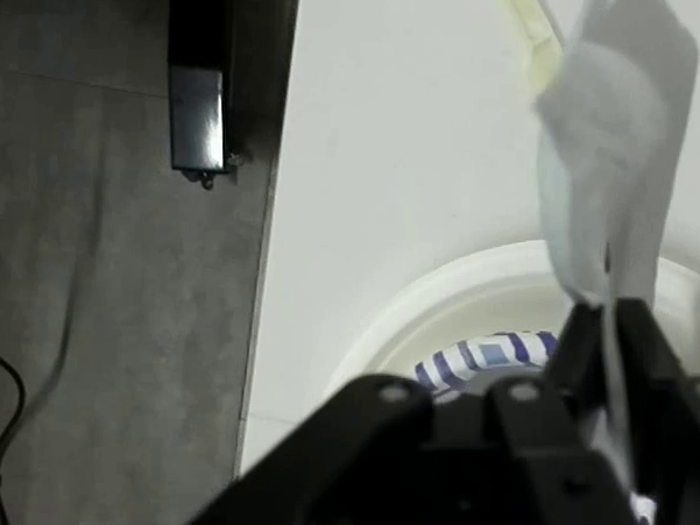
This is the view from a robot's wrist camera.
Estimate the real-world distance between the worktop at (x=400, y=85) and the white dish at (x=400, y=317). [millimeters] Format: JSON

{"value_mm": 97}

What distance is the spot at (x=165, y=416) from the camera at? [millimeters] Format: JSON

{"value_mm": 1331}

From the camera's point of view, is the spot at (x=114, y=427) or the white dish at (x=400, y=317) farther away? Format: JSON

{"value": "spot at (x=114, y=427)"}

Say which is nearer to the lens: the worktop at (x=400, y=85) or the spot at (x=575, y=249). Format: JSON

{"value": "spot at (x=575, y=249)"}

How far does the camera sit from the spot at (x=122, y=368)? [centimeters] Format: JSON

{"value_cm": 133.1}

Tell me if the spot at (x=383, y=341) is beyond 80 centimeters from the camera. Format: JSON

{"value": false}

